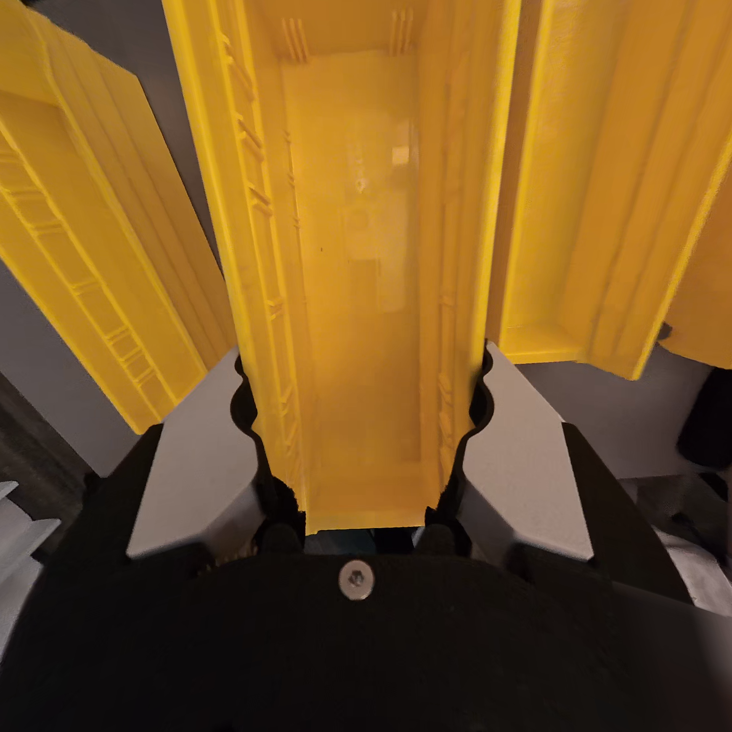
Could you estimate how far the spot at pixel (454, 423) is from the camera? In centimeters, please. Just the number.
14.5
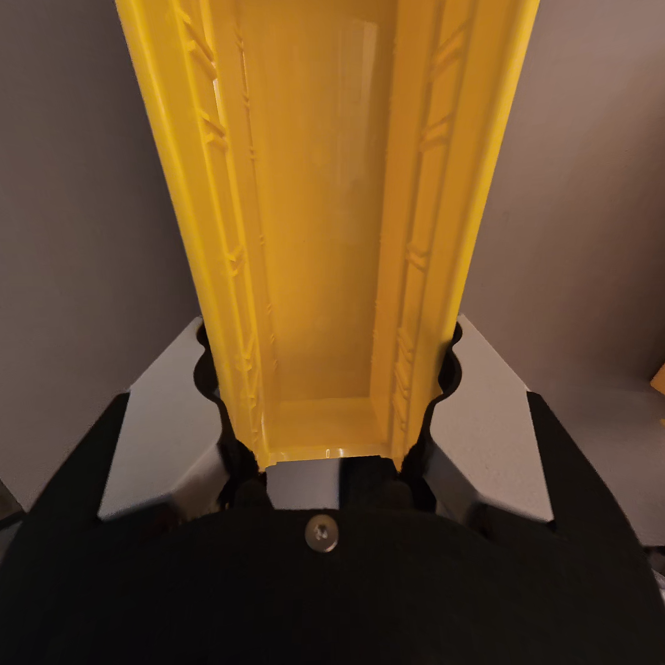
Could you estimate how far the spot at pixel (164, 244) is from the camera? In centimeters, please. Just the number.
18.5
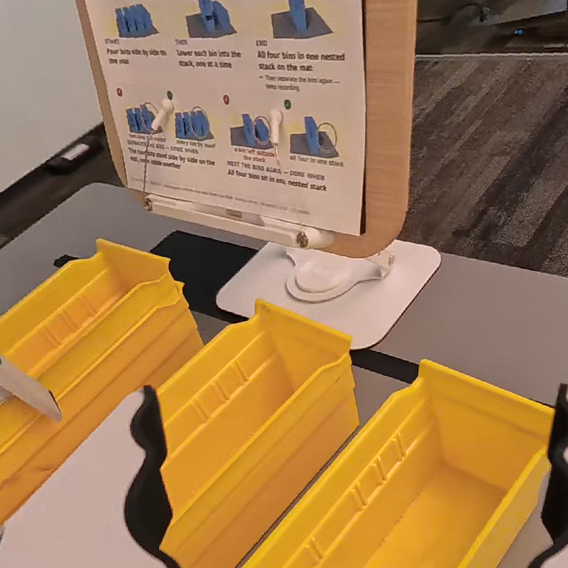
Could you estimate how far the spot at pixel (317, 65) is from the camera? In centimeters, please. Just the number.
43.5
